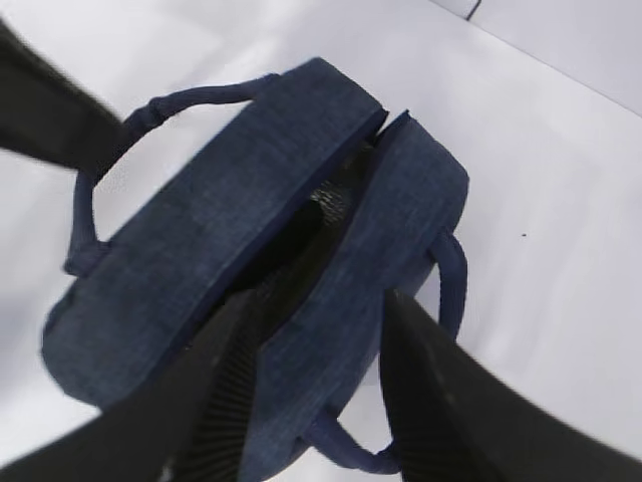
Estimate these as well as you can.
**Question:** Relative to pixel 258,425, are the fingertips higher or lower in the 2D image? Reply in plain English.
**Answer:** The fingertips are higher in the 2D image.

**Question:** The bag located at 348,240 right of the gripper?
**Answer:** Yes.

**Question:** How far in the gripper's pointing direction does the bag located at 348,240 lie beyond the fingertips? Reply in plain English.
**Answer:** Measured along the approach axis, the fingertips are short of the bag located at 348,240 by 4.8 in.

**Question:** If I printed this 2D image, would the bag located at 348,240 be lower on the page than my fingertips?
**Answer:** No.

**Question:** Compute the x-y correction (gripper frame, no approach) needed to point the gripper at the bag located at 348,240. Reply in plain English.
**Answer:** To center the bag located at 348,240 on the tool axis, the gripper moves 0.7 in to the right and 1.5 in down.

